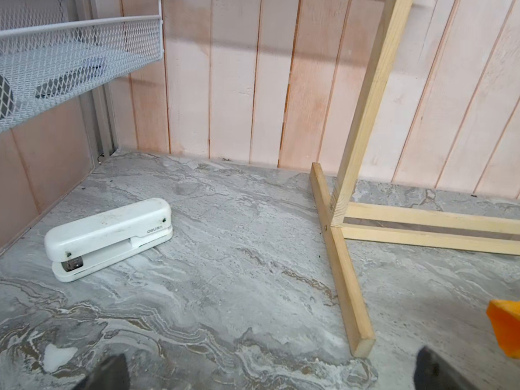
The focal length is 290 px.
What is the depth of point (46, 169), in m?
0.378
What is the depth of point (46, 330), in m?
0.211
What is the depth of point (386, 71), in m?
0.220
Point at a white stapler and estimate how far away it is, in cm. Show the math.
Location: (107, 237)
Endpoints: (102, 212), (118, 261)
Span in pixels = sqrt((118 - 102)^2 + (261 - 212)^2) = 52 px
Physical span ≈ 4.4 cm
Distance = focal length * physical span / span in pixels = 290 * 4.4 / 52 = 24.5 cm
